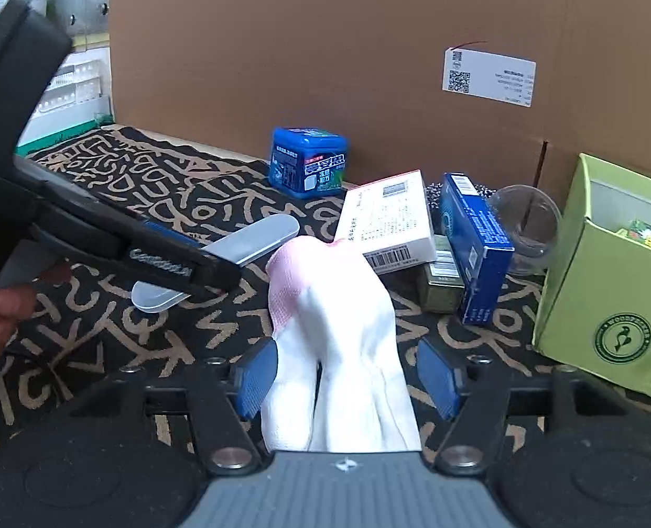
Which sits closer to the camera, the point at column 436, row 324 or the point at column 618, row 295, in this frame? The point at column 618, row 295
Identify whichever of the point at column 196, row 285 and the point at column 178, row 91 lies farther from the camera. The point at column 178, row 91
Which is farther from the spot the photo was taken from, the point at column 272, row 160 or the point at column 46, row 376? The point at column 272, row 160
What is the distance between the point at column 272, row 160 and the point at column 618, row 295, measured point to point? Approximately 30.6cm
